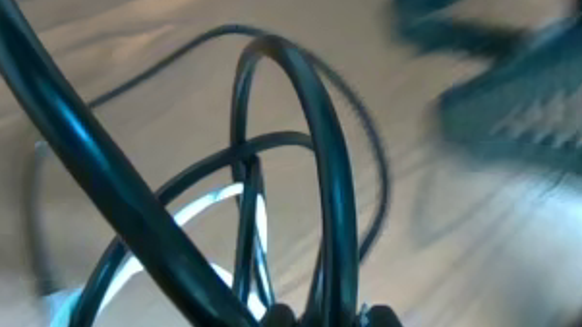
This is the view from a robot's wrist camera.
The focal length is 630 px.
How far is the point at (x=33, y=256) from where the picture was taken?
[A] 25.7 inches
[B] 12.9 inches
[B] 12.9 inches
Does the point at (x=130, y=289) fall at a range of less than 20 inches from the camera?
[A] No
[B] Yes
[B] Yes
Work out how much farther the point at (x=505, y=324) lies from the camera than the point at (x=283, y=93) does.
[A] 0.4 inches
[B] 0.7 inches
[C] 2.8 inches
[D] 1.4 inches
[C] 2.8 inches
